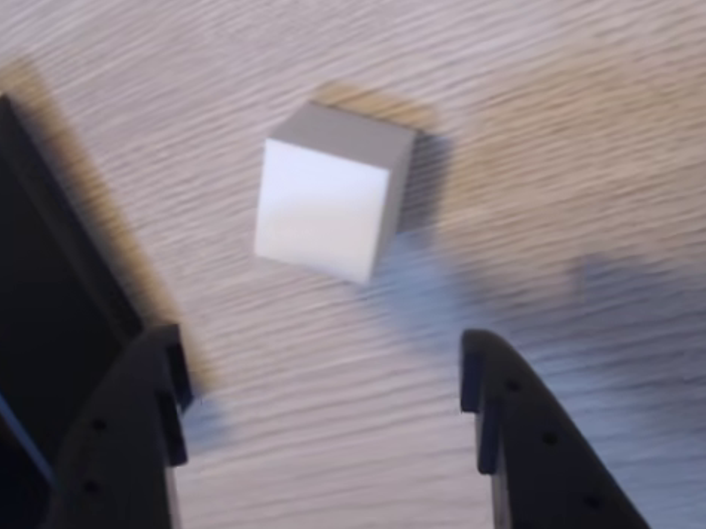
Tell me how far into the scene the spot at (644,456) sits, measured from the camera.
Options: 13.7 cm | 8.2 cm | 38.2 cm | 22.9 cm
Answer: 13.7 cm
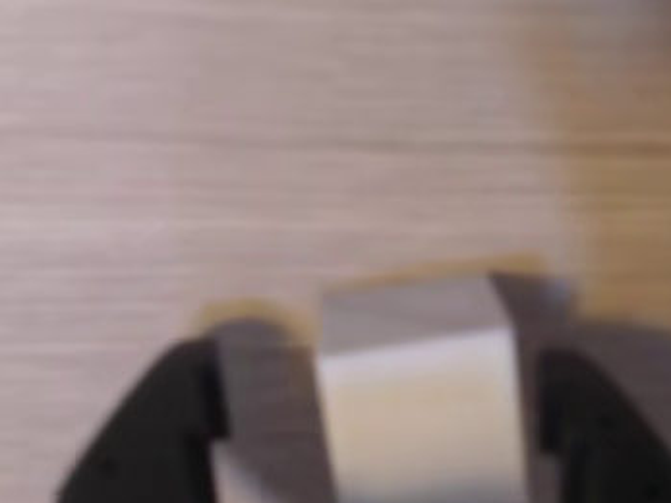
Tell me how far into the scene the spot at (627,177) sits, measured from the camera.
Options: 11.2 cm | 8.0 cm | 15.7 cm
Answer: 11.2 cm
